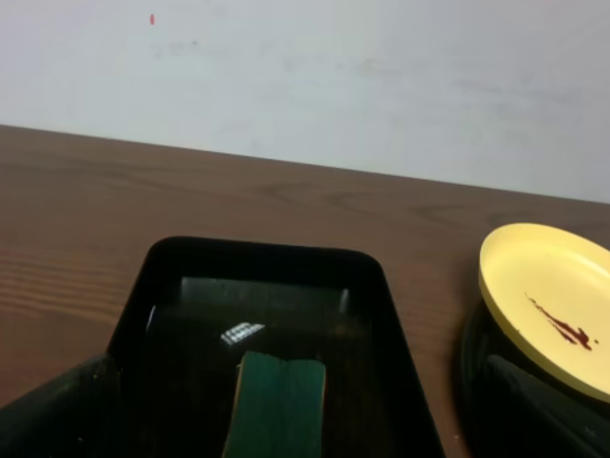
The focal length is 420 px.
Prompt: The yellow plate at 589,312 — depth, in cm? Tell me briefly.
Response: From the lens, the yellow plate at 589,312 is about 36.6 cm away.

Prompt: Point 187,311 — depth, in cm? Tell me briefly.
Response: From the lens, point 187,311 is about 32.7 cm away.

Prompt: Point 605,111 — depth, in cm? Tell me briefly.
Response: From the lens, point 605,111 is about 55.3 cm away.

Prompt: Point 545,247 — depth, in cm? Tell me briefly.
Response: From the lens, point 545,247 is about 41.1 cm away.

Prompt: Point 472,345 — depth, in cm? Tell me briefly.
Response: From the lens, point 472,345 is about 33.3 cm away.

